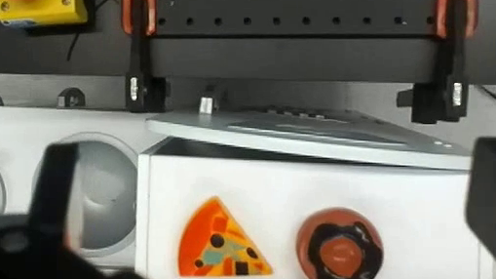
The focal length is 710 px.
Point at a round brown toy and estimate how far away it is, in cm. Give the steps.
Position in the image: (338, 238)
Edges: (297, 250), (382, 250)
Size in the image = 382 - 297 = 85 px
True size ≈ 5.8 cm
Distance from the camera = focal length * true size / size in the image = 710 * 5.8 / 85 = 48.4 cm
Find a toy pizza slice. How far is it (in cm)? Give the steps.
Position in the image: (216, 253)
Edges: (225, 207), (225, 276)
Size in the image = 276 - 207 = 69 px
True size ≈ 5.2 cm
Distance from the camera = focal length * true size / size in the image = 710 * 5.2 / 69 = 53.5 cm
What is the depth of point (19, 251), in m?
0.11
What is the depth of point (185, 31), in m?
0.64
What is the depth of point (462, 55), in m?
0.58
